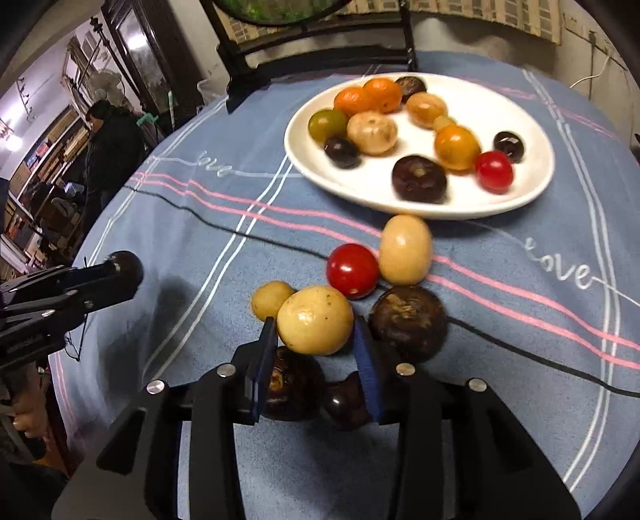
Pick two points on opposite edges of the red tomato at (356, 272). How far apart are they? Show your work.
Real size ≈ 3.2 cm
Opposite edges: (331, 252), (375, 287)
Size in the image = sqrt((375 - 331)^2 + (287 - 252)^2) = 56 px
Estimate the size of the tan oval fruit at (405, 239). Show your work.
Real size ≈ 3.9 cm
Opposite edges: (404, 285), (407, 214)
Size in the image = sqrt((407 - 404)^2 + (285 - 214)^2) = 71 px
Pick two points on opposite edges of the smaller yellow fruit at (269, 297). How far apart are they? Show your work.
Real size ≈ 2.7 cm
Opposite edges: (256, 317), (281, 281)
Size in the image = sqrt((281 - 256)^2 + (317 - 281)^2) = 44 px
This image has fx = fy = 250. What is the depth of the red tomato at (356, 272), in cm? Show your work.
Depth = focal length * real size / size in the image = 250 * 3.2 / 56 = 14.3 cm
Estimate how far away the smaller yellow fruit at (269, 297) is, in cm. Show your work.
Depth = focal length * real size / size in the image = 250 * 2.7 / 44 = 15.3 cm
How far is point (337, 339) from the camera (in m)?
0.112
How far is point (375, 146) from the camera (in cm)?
18.5
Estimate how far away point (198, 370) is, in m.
0.148
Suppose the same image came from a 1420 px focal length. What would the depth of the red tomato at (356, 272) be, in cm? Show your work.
Depth = focal length * real size / size in the image = 1420 * 3.2 / 56 = 81.1 cm
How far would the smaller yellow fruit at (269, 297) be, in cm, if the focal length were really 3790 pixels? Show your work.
Depth = focal length * real size / size in the image = 3790 * 2.7 / 44 = 232.6 cm
